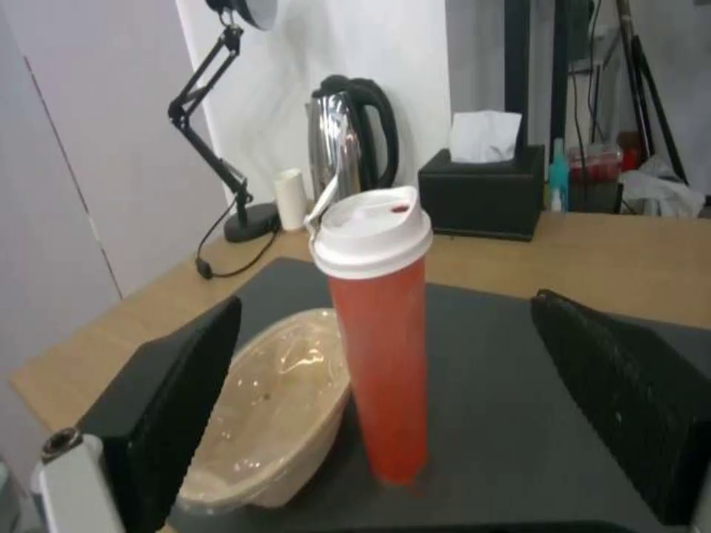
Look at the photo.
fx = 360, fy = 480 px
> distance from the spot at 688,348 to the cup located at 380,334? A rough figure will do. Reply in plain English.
approx 36cm
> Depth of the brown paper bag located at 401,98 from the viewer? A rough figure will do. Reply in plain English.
There isn't a brown paper bag in this view.
